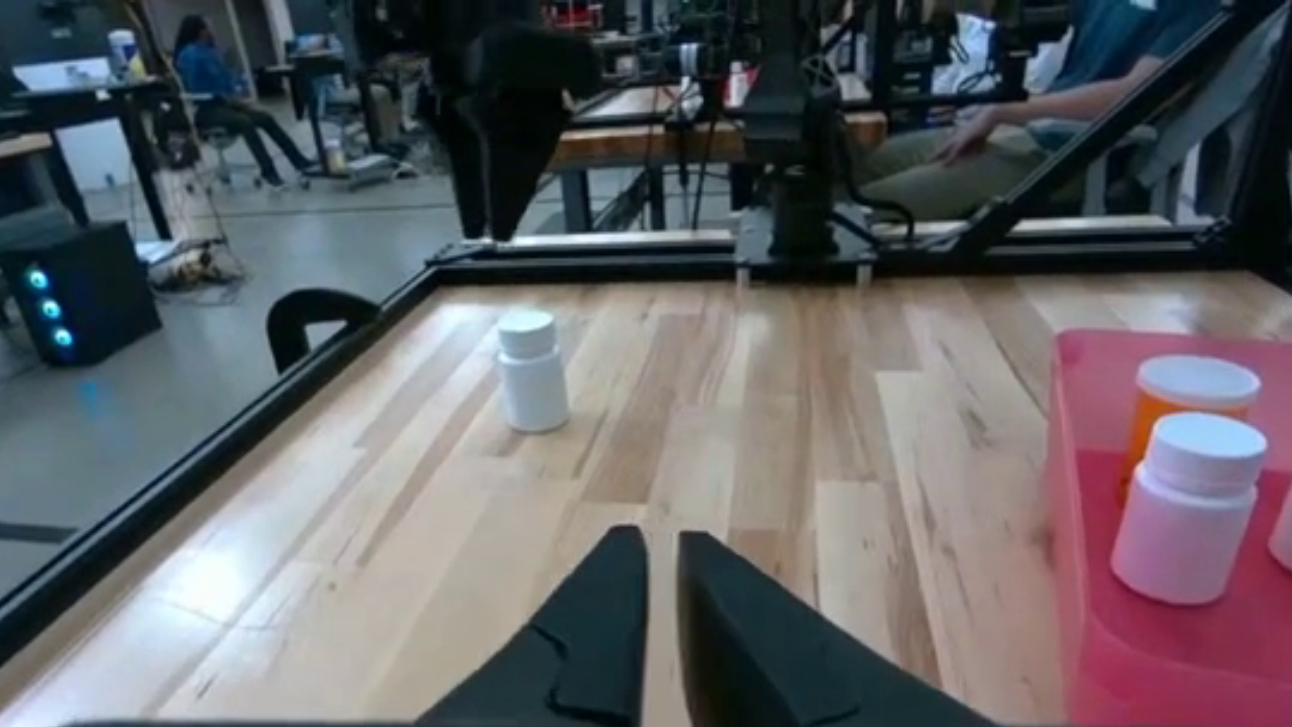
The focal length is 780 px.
How long does the white bottle at (1197, 474) measure from end to end? Give it in cm. Reply in plain English. -> It's 7.9cm long.
